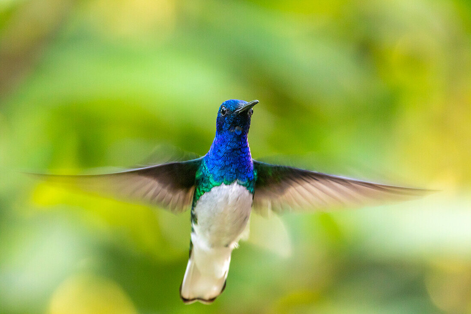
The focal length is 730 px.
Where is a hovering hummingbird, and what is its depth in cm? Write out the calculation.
Pixel: (231, 195)
Edge pixels: (47, 176), (426, 190)
Size in pixels = √((426 − 47)² + (190 − 176)²) = 379 px
Real size ≈ 13.5 cm
Distance from the camera = focal length × real size ÷ size in pixels = 730 × 13.5 ÷ 379 = 26.0 cm
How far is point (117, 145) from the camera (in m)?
0.35
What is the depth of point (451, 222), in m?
0.35
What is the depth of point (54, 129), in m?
0.35
